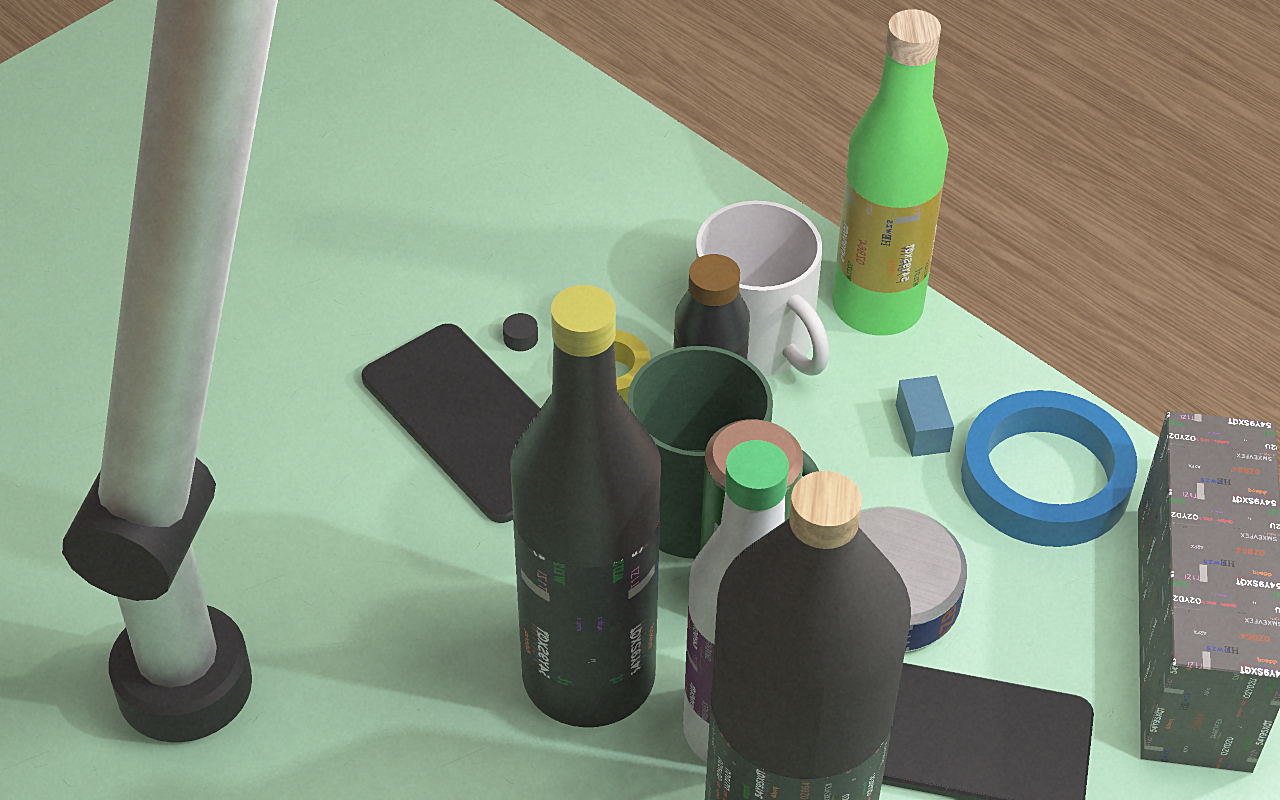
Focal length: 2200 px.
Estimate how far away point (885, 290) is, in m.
1.389
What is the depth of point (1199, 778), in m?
1.209
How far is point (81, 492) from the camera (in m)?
1.331
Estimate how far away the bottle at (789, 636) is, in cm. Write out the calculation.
Physical size ≈ 8.5 cm
Opposite edges: (715, 632), (905, 644)
Size in pixels = √((905 - 715)² + (644 - 632)²) = 190 px
Distance from the camera = focal length × physical size / size in pixels = 2200 × 8.5 / 190 = 98.4 cm
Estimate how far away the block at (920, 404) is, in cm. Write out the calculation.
Physical size ≈ 4.9 cm
Opposite edges: (912, 378), (936, 453)
Size in pixels = √((936 - 912)² + (453 - 378)²) = 79 px
Distance from the camera = focal length × physical size / size in pixels = 2200 × 4.9 / 79 = 136.5 cm
